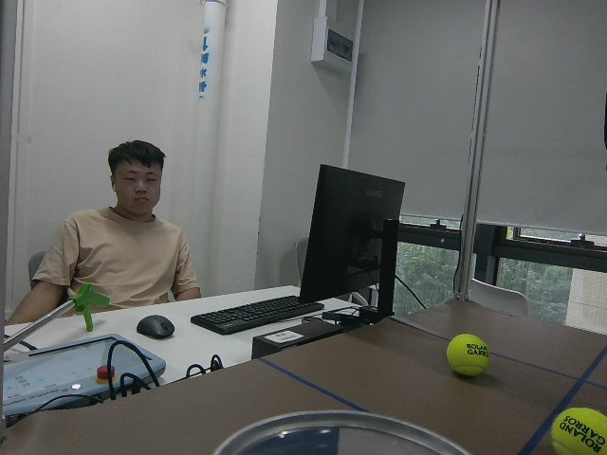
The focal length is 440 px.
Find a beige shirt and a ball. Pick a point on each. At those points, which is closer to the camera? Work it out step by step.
Beige shirt: pixel (134, 261), depth ≈ 160.9 cm
Ball: pixel (469, 354), depth ≈ 71.1 cm
Comparison: 71.1 < 160.9
Answer: ball
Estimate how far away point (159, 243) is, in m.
1.708
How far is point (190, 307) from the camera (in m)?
1.342
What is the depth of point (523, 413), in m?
0.615
